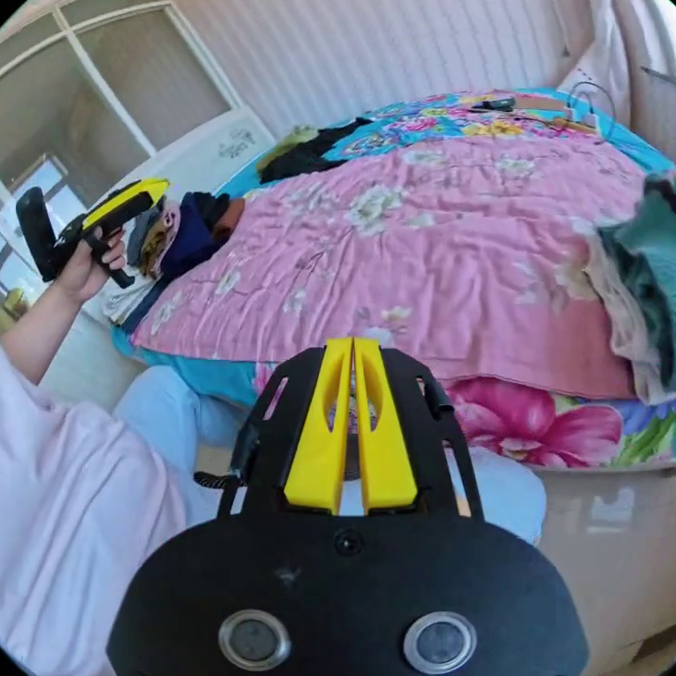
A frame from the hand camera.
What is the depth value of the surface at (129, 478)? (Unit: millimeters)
The depth is 279 millimeters.
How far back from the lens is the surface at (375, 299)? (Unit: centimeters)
The surface at (375, 299) sits about 39.7 centimeters away.
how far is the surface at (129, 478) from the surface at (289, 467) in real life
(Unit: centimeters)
The distance is about 40.6 centimeters.
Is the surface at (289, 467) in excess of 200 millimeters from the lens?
No.
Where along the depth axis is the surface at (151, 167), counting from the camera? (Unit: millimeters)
The depth is 1093 millimeters.
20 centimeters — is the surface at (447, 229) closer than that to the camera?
No.
